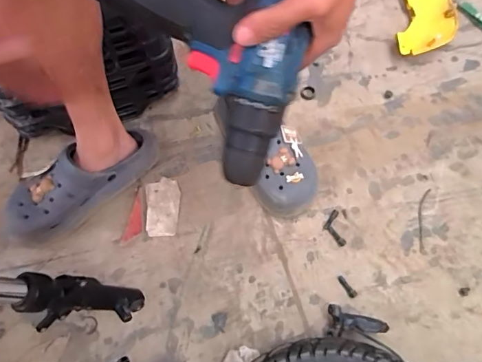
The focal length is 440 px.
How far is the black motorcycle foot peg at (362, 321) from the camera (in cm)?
64.5
